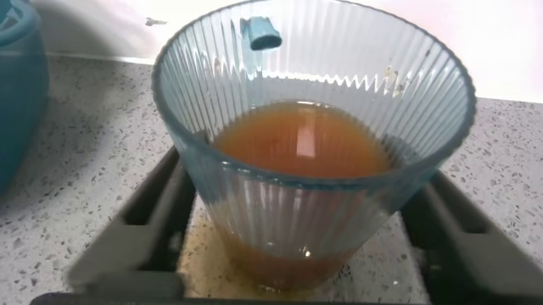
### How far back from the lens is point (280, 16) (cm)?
11.4 cm

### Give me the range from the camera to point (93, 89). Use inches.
9.2 in

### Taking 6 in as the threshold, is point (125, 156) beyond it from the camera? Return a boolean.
true

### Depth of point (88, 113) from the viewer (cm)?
21.5 cm

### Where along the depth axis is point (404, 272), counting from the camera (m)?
0.143 m

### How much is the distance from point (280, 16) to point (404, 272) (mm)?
139 mm

